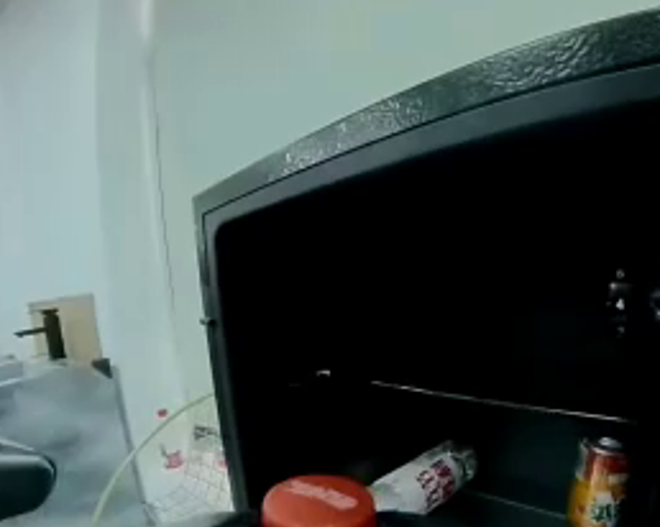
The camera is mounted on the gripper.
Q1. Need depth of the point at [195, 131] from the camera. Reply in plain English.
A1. The camera is separated from the point at [195, 131] by 1.156 meters.

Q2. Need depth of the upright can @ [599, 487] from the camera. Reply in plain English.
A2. The camera is separated from the upright can @ [599, 487] by 0.295 meters.

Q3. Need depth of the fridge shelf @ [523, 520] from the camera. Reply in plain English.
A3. The camera is separated from the fridge shelf @ [523, 520] by 0.368 meters.

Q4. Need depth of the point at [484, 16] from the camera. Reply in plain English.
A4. The camera is separated from the point at [484, 16] by 0.752 meters.

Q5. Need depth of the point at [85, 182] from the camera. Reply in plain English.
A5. The camera is separated from the point at [85, 182] by 1.103 meters.

